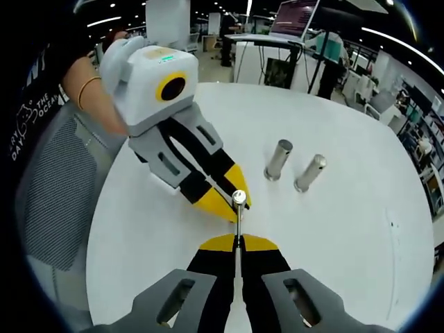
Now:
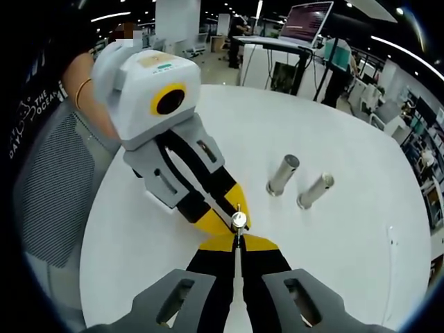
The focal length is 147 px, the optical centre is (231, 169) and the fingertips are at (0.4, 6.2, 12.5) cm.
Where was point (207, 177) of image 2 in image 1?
[207, 159]
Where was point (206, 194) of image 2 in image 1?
[207, 175]
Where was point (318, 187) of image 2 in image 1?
[313, 168]
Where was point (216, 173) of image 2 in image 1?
[215, 155]
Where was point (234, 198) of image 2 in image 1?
[234, 178]
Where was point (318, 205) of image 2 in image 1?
[314, 187]
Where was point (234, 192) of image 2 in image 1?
[233, 172]
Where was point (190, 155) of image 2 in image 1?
[191, 139]
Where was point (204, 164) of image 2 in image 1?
[204, 147]
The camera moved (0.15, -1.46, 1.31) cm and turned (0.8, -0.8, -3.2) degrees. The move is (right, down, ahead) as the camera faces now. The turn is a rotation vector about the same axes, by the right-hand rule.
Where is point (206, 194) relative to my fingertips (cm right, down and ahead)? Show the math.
Match in image 1: (207, 175)
Lens distortion: too large to triangulate
Depth by eye ≈ 19.3 cm
Right of the camera = (x − centre x) × depth ÷ focal length = (206 − 231) × 19.3 ÷ 147 = -3.3 cm
Down from the camera = (y − centre y) × depth ÷ focal length = (194 − 169) × 19.3 ÷ 147 = 3.3 cm
Offset = (right, down, depth) − fingertips = (-3.3, 3.3, 19.3) − (0.4, 6.2, 12.5) = (-3.7, -2.9, 6.8) cm
Is that point where the fingertips would close? no
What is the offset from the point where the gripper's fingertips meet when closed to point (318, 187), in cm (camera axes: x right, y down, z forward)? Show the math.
Match in image 1: (313, 168)
Lens distortion: too large to triangulate
Depth by eye ≈ 15.1 cm
Right of the camera ≈ 10.4 cm
Down from the camera ≈ 2.2 cm
Offset = (right, down, depth) − fingertips = (10.4, 2.2, 15.1) − (0.4, 6.2, 12.5) = (10.0, -4.0, 2.6) cm
Is that point where the fingertips would close? no
